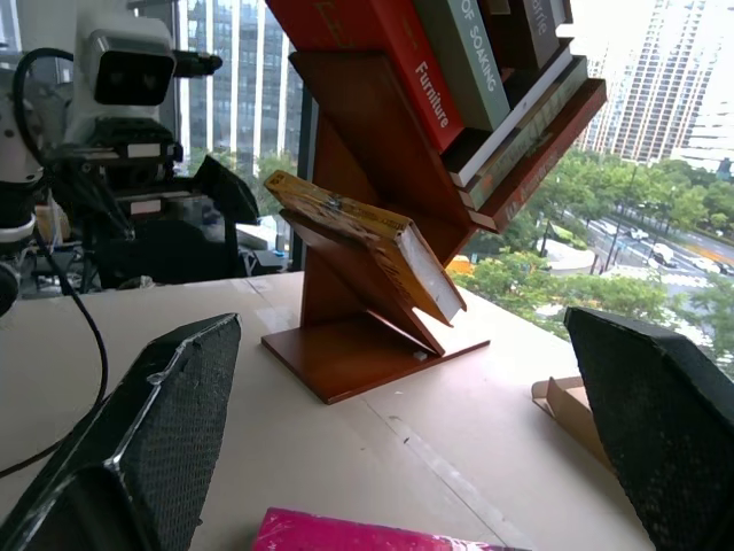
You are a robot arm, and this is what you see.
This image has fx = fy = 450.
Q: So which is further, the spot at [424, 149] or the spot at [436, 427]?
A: spot at [436, 427]
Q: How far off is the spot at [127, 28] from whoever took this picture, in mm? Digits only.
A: 252
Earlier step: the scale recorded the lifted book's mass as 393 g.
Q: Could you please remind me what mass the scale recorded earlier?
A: 393 g
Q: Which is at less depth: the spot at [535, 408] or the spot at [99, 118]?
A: spot at [99, 118]
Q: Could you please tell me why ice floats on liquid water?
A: Ice floats because it is less dense than liquid water.
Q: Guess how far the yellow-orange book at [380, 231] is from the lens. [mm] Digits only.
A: 336
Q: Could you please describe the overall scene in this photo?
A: A reddish-brown wooden book stand holding several books sits on a pale tabletop, with two dark gripper fingers in the foreground and a bright pink object at the bottom edge. Robotic equipment stands on the left. Large windows behind look out on tall buildings, green trees and a road with vehicles.
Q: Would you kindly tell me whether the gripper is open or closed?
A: It is open.
